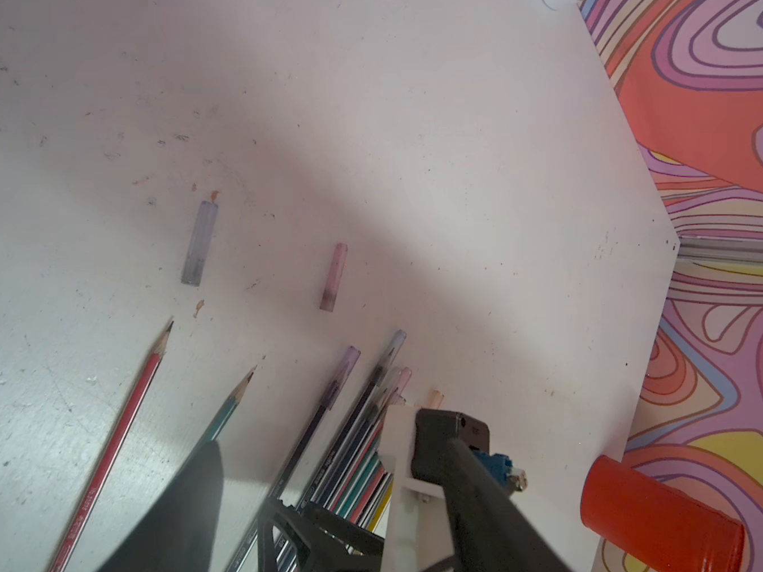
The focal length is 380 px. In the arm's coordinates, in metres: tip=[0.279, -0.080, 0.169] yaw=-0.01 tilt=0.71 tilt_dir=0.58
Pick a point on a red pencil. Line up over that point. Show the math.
Red pencil: at (127, 416)
Going straight down, the gripper lands at: (176, 320)
Gap right in the image ≈ -0.028 m
Gap up in the image ≈ -0.044 m
Image right, in the arm's axes = (cos(yaw), sin(yaw)) = (cos(-0.01), sin(-0.01)) = (1.000, -0.010)
Image up, in the arm's axes = (-sin(yaw), cos(yaw)) = (0.010, 1.000)
Move = gap right * image right + gap up * image up = -0.028 * (1.000, -0.010) + (-0.044) * (0.010, 1.000) = (-0.028, -0.044) m
Target = tip + move = (0.279, -0.080) + (-0.028, -0.044) = (0.251, -0.124) m
Distance to move = sqrt((-0.028)^2 + (-0.044)^2) = 0.052 m
Lined up to begin with (within 0.02 m)? 0.052 >= 0.02, so no
